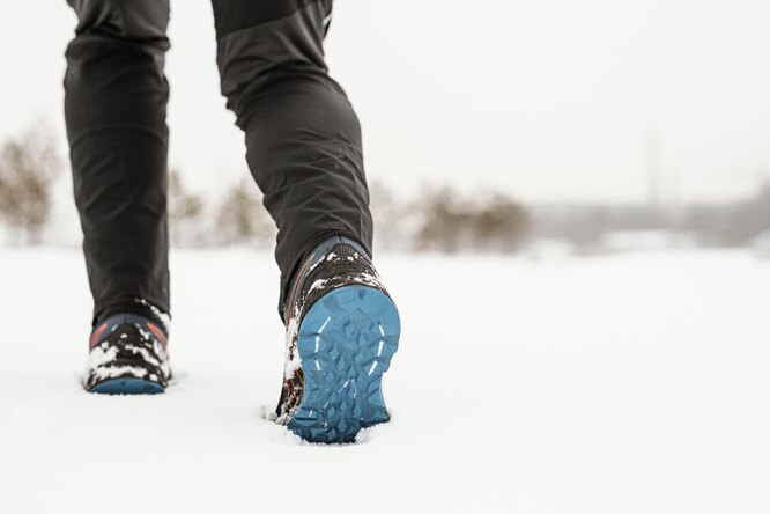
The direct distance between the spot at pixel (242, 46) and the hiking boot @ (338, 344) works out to 0.37 m.
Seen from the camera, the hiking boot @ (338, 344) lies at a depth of 1.27 m.
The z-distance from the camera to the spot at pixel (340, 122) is 1.30 m.
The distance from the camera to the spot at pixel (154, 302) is 1.33 m.
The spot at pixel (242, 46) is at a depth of 1.30 m.
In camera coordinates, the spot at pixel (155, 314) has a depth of 1.33 m.
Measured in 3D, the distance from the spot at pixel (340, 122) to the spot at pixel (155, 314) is 0.33 m.
